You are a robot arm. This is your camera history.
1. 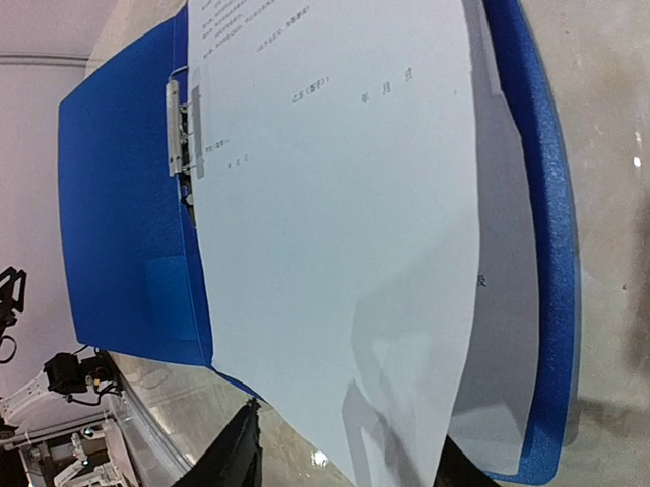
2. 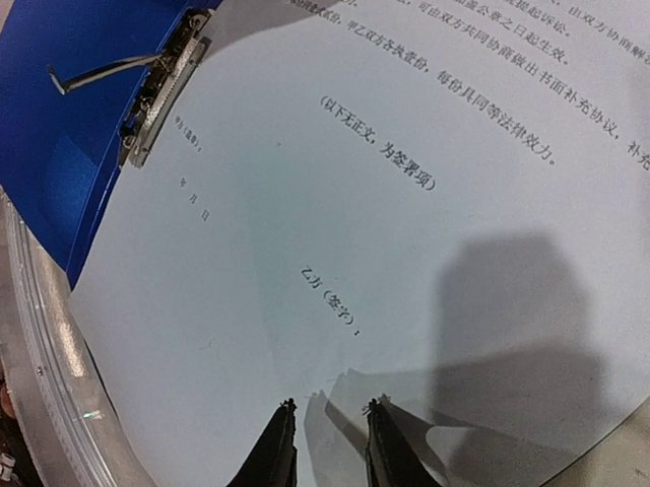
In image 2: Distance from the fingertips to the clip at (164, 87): 6.3 in.
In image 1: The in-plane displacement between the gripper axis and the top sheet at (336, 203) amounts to 0.1 in to the right and 1.6 in up.
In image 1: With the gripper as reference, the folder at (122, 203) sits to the left.
